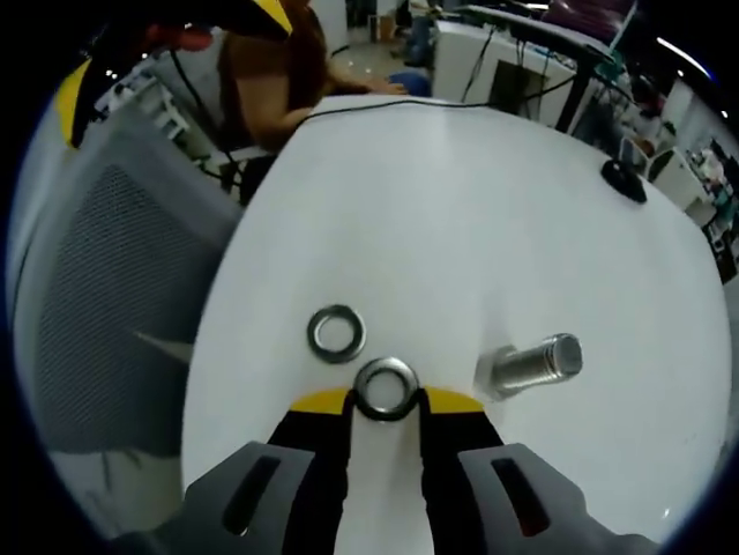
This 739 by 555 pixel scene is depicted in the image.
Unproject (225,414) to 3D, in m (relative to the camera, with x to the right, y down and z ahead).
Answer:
(-0.100, 0.087, 0.121)

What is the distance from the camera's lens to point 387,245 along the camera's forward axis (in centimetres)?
16.8

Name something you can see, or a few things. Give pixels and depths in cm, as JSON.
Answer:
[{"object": "steel washer", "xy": [387, 387], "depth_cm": 12.9}, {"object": "white table", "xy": [462, 209], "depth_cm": 18.0}]

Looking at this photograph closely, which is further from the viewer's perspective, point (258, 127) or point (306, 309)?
point (258, 127)

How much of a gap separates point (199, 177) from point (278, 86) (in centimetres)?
33.5

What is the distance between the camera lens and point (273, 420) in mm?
121

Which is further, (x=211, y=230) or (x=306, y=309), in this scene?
(x=211, y=230)

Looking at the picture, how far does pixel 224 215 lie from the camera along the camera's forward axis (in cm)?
18.2

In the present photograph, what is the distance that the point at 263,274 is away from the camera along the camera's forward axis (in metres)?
0.16

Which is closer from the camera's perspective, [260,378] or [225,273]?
[260,378]

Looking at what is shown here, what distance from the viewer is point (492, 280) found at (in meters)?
0.15

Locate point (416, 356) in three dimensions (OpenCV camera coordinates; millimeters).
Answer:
(23, 43, 136)

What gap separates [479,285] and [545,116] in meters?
1.92

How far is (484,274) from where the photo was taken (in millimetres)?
155

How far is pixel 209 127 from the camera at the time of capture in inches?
15.83

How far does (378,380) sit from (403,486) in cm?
6.7

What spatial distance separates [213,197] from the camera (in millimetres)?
168

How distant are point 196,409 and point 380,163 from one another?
0.836 feet
